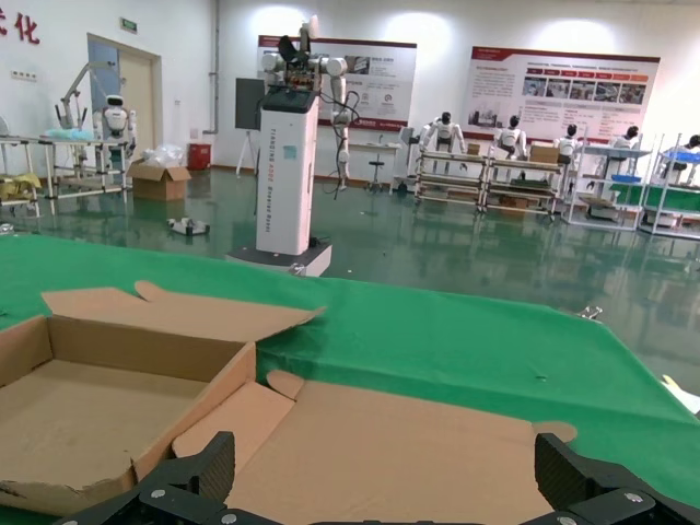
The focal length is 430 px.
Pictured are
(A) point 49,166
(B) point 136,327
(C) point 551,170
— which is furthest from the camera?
(C) point 551,170

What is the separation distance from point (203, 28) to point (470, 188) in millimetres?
4854

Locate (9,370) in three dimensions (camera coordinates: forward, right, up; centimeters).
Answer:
(44.0, -35.7, -10.9)

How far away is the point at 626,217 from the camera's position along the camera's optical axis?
557.9 cm

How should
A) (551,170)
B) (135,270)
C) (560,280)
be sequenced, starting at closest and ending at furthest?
(135,270)
(560,280)
(551,170)

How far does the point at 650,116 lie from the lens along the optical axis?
5.783m

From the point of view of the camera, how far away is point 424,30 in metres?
6.146

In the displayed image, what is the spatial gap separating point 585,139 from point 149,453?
6.939m

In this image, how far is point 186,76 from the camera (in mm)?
6601

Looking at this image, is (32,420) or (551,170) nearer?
(32,420)

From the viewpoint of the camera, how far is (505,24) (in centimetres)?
594.8

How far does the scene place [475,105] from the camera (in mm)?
6292

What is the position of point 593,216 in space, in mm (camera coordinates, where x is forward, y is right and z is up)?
(5625, 3185, 650)

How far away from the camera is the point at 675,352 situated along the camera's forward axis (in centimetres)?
238.6

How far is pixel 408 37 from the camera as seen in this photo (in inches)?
244.49

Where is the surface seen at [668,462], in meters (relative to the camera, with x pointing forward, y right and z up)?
(0.392, 0.292, -0.182)

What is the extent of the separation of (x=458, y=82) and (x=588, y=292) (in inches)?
165.10

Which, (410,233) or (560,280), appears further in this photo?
(410,233)

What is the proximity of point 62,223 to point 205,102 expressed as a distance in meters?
3.876

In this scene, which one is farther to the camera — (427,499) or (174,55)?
(174,55)

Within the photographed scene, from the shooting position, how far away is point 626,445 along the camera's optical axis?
0.410 m

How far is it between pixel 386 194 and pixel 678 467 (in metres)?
6.248

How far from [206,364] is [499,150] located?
246.71 inches
